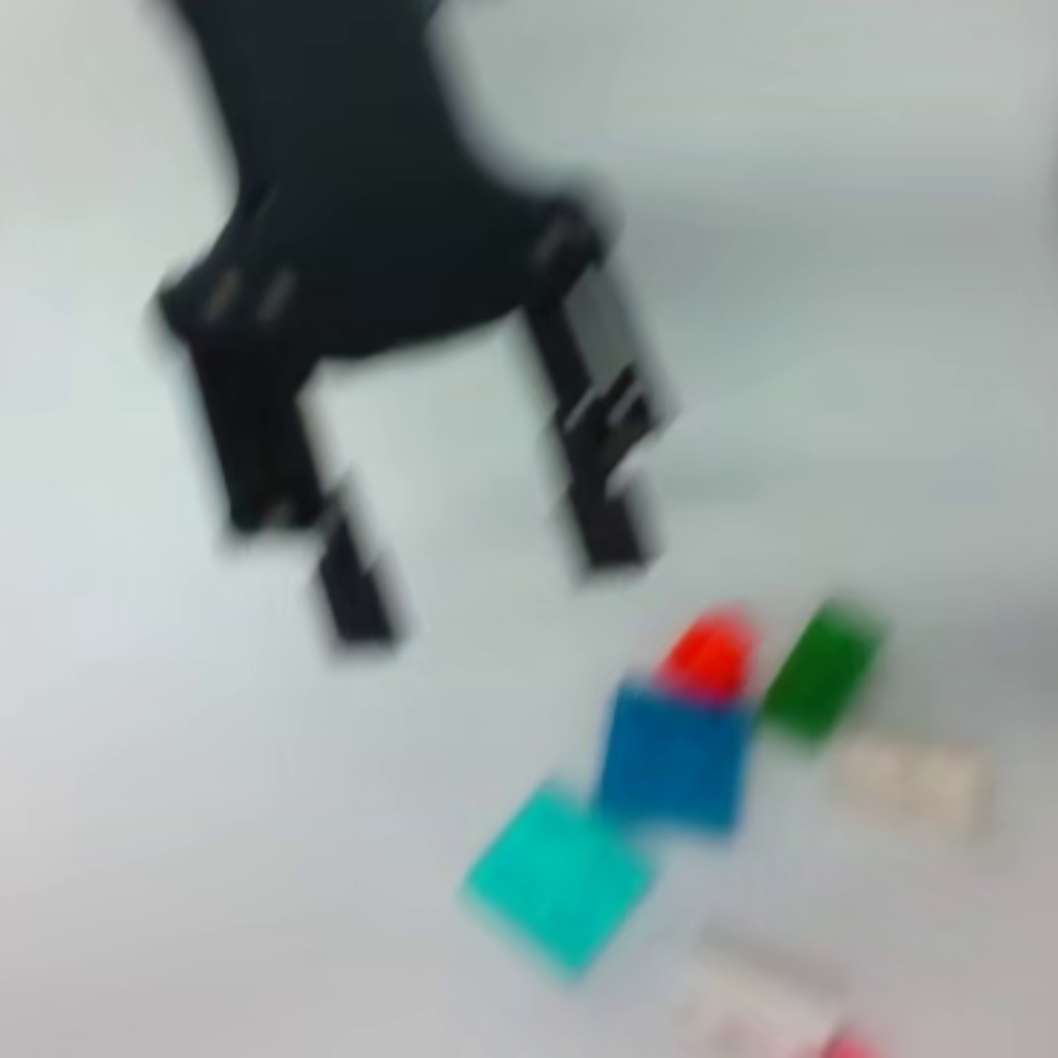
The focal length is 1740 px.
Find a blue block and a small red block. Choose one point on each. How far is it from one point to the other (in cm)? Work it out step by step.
Blue block: pixel (676, 753), depth: about 38.4 cm
Small red block: pixel (707, 655), depth: about 39.5 cm
Offset across the image: about 2.1 cm
Depth offset = 39.5 - 38.4 = 1.1 cm
Straight-line distance = sqrt(offset across the image^2 + depth offset^2) = sqrt(2.1^2 + 1.1^2) = 2.4 cm
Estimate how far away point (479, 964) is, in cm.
37.5
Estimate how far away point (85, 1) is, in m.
0.551
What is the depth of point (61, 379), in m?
0.473
